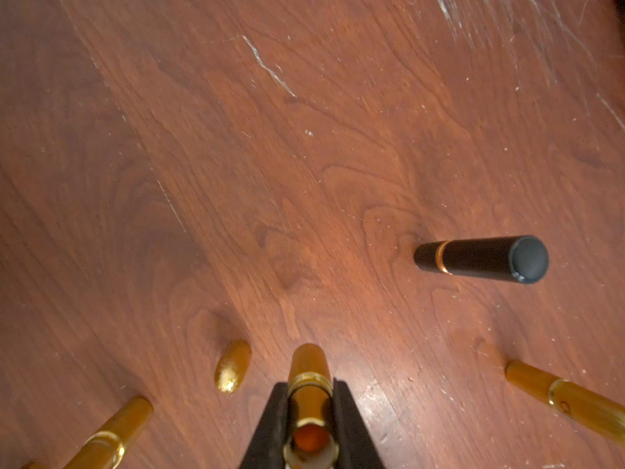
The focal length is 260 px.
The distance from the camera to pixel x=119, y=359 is 16.6 cm.
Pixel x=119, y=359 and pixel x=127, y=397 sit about 2.3 cm from each other.
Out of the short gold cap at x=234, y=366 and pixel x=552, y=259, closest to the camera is the short gold cap at x=234, y=366.
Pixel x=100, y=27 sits 17.8 cm from the camera.
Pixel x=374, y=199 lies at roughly 19.4 cm from the camera.
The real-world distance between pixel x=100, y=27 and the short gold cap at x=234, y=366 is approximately 22.2 cm.
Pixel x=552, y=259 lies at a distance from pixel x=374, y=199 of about 15.5 cm.
